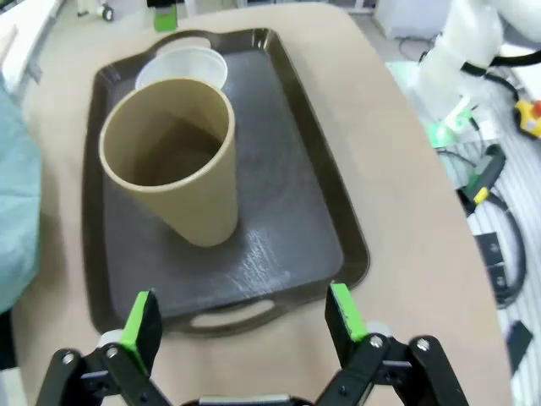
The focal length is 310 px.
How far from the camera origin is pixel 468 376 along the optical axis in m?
0.256

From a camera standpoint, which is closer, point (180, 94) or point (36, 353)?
point (180, 94)

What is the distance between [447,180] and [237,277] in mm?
289

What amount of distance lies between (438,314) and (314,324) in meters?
0.141

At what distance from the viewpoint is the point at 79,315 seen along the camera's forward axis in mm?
286

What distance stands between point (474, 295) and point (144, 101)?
1.278ft

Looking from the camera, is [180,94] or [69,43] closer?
[180,94]

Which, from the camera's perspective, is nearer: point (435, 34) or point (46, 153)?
point (46, 153)

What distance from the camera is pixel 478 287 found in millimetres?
296

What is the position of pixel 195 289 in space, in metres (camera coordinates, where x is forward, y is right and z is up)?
(0.296, -0.069, -0.081)

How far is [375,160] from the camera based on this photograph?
0.359 m

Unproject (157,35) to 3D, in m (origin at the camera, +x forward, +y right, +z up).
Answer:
(0.459, -0.188, 0.307)

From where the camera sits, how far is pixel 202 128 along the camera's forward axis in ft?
0.788

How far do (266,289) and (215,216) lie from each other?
0.106 m

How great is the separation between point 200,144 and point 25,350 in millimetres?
331

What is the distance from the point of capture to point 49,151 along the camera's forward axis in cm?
36.9

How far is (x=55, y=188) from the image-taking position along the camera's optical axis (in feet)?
1.136

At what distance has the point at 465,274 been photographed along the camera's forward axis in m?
0.303

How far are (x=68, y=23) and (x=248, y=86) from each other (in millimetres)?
2777

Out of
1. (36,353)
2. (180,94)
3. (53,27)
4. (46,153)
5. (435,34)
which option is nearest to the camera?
(180,94)

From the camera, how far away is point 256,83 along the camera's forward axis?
0.400m

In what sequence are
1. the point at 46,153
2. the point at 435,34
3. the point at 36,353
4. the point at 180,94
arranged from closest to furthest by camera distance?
the point at 180,94 → the point at 36,353 → the point at 46,153 → the point at 435,34

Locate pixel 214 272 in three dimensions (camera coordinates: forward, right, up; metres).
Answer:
(0.302, -0.050, -0.064)
